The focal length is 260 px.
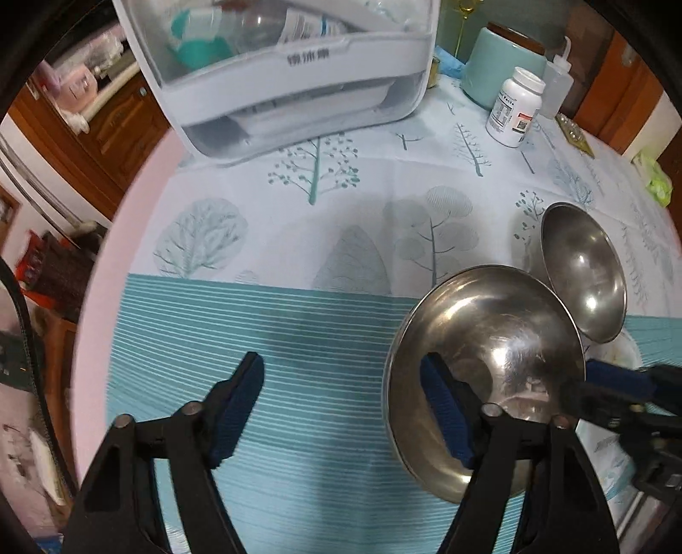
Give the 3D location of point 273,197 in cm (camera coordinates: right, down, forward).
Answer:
(-5.7, -8.0, 21.4)

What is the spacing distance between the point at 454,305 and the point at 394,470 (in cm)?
11.6

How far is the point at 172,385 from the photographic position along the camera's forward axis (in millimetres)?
163

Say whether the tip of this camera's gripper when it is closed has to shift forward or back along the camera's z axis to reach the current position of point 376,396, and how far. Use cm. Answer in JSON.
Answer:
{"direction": "forward", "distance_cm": 2.8}

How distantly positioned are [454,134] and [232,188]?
245 mm

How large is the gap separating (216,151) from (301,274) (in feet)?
0.508

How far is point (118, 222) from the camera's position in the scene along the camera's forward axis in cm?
22.3

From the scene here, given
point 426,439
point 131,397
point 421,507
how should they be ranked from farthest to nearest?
point 131,397 → point 421,507 → point 426,439

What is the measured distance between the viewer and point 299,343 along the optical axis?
172mm

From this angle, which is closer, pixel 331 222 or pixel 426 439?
pixel 426 439

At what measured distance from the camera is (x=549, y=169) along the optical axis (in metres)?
0.224

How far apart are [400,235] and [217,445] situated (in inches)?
7.11

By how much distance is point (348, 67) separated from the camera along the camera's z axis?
0.151 metres

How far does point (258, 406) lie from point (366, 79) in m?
0.268

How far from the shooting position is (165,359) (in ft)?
0.559

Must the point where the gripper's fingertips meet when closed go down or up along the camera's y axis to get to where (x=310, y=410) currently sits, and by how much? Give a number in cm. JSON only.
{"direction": "down", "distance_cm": 4.4}

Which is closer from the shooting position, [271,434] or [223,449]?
[223,449]

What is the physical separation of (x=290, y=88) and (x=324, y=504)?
0.304m

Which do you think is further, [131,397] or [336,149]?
[336,149]

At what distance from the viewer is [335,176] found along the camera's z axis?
0.218 metres

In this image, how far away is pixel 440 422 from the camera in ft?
0.275

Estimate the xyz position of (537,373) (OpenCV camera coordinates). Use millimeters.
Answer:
(115, 49, 115)

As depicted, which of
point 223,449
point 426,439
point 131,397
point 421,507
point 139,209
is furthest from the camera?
point 139,209

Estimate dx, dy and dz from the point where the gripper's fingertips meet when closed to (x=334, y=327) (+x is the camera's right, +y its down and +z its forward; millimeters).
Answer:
(-3, -9, 45)

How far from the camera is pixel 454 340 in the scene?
4.76 inches

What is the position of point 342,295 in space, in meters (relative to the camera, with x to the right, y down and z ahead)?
(0.003, 0.004, 0.182)

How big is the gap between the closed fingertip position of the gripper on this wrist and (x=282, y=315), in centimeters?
6.4
